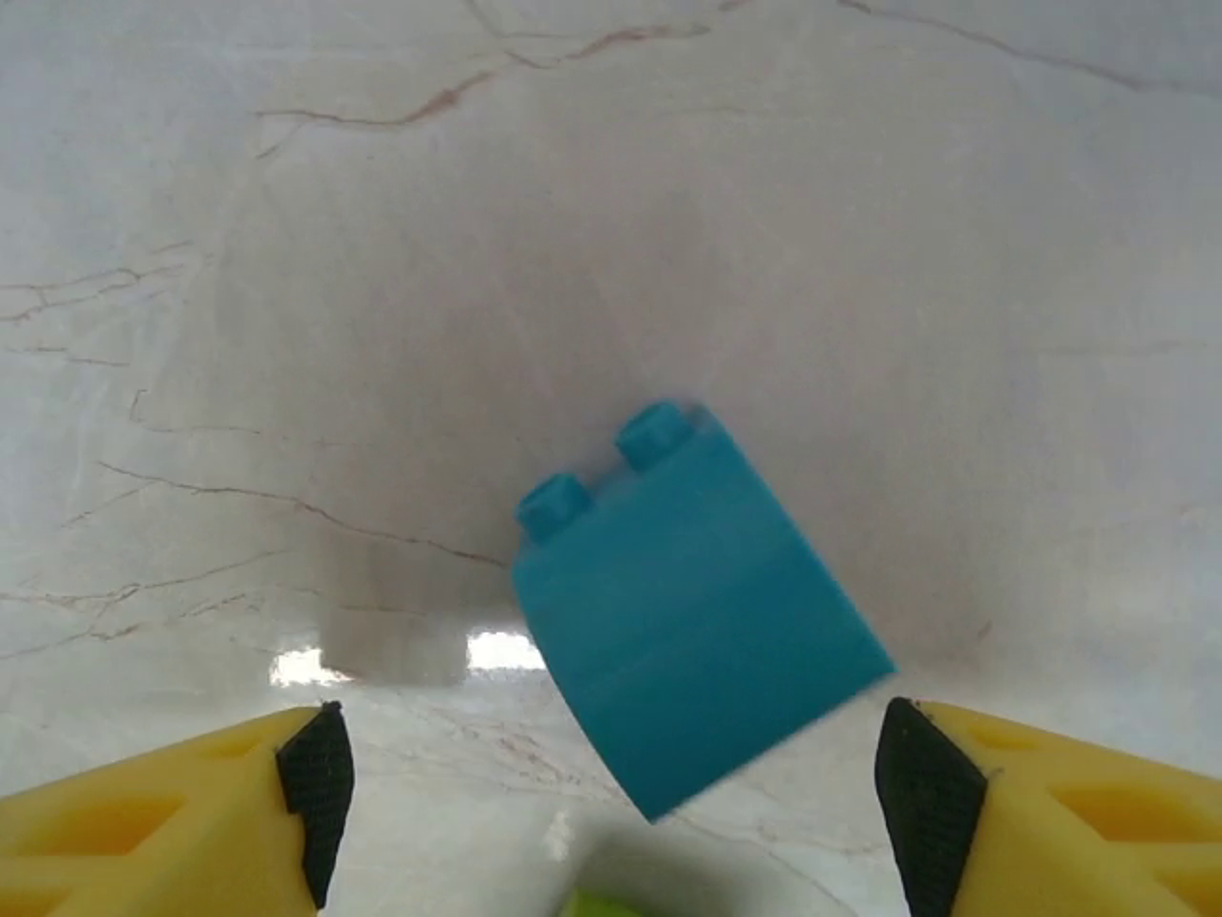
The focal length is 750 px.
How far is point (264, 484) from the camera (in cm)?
10.4
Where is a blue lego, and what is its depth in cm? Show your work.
Pixel: (694, 629)
Edge pixels: (556, 682), (792, 524)
Size in pixels = sqrt((792 - 556)^2 + (682 - 524)^2) = 284 px
Physical size: about 3.1 cm
Depth = focal length * physical size / size in pixels = 750 * 3.1 / 284 = 8.2 cm
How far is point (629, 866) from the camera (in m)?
0.119
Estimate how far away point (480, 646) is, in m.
0.110
